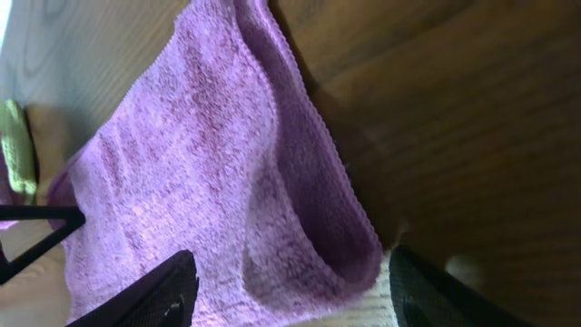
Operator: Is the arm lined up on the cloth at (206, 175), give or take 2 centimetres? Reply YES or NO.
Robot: NO
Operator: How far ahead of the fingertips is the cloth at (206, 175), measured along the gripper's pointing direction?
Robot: 5.5 centimetres
